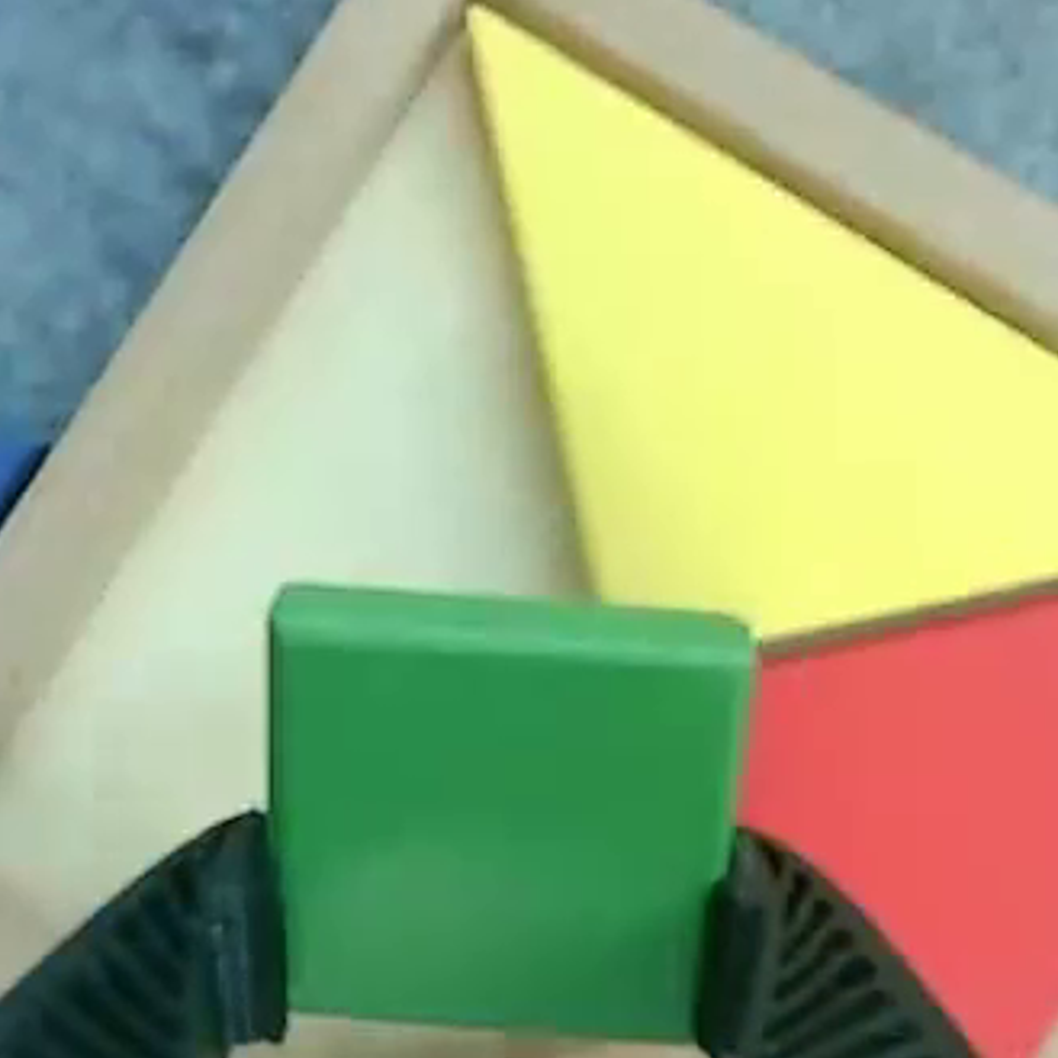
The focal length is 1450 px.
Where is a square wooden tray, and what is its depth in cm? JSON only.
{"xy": [159, 387], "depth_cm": 14.6}
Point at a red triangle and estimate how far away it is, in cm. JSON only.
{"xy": [1001, 789], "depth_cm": 13.9}
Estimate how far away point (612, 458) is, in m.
0.14
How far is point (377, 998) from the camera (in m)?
0.12
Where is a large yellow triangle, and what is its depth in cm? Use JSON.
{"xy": [805, 368], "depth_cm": 14.4}
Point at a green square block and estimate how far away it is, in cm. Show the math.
Position in the image: (509, 805)
Opposite edges: (267, 798), (735, 833)
Size in the image = √((735 − 267)² + (833 − 798)²) = 469 px
Actual size ≈ 3.6 cm
Distance from the camera = focal length × actual size ÷ size in the image = 1450 × 3.6 ÷ 469 = 11.1 cm
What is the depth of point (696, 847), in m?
0.11
